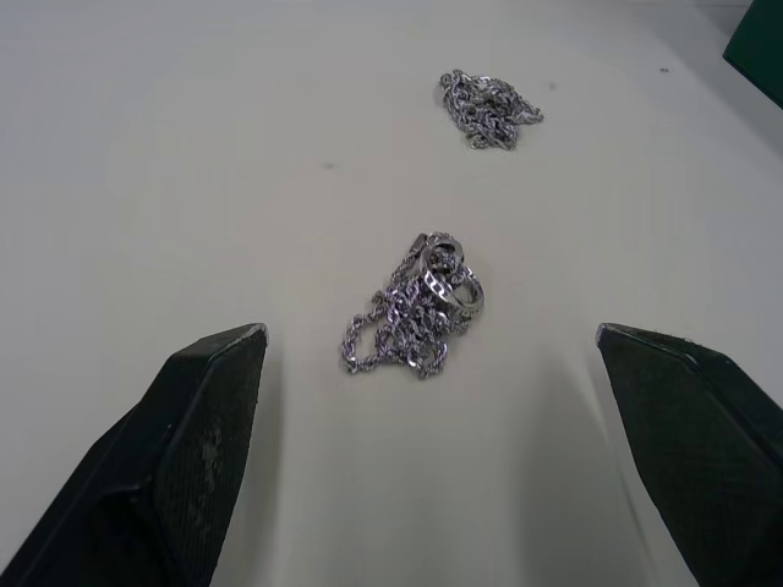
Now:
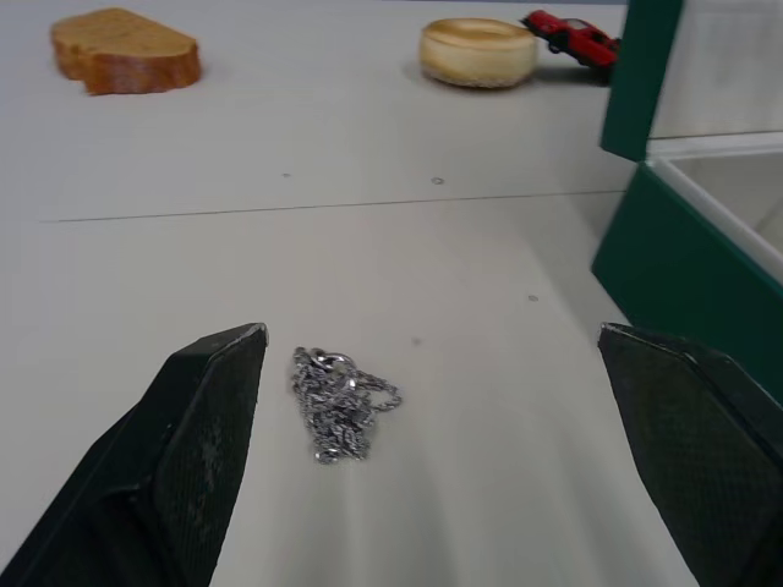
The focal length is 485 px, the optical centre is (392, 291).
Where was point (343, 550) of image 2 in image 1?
[498, 209]
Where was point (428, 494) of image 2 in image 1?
[572, 185]
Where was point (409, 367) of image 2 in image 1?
[545, 107]
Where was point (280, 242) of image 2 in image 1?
[411, 21]
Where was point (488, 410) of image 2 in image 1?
[624, 140]
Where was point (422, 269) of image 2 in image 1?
[551, 47]
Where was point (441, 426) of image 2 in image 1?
[579, 145]
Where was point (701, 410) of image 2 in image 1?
on the gripper
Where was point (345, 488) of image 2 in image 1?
[495, 173]
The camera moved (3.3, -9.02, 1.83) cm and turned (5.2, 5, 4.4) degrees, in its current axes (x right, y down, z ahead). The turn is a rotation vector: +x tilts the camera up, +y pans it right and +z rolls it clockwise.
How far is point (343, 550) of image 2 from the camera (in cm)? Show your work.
In image 1: (498, 209)
Lens distortion: small
With the camera's turn undone = (498, 209) rotated by (-5.2, -5, -4.4) degrees = (449, 248)
Parallax in y = 248 − 550 = -302 px
Pixels from centre = 248 − 291 = -43 px
Depth = (focal length × move down − pixels from centre × move ahead) / parallax = (485 × (-9.02) − (-43) × 1.83) / (-302) = (-4374.7 − (-78.69)) / (-302) = -4296.01 / (-302) = 14.2 cm
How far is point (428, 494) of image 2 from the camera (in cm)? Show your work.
In image 1: (572, 185)
Lens distortion: small
With the camera's turn undone = (572, 185) rotated by (-5.2, -5, -4.4) degrees = (516, 221)
Parallax in y = 221 − 494 = -273 px
Pixels from centre = 221 − 291 = -70 px
Depth = (focal length × move down − pixels from centre × move ahead) / parallax = (485 × (-9.02) − (-70) × 1.83) / (-273) = (-4374.7 − (-128.1)) / (-273) = -4246.6 / (-273) = 15.6 cm
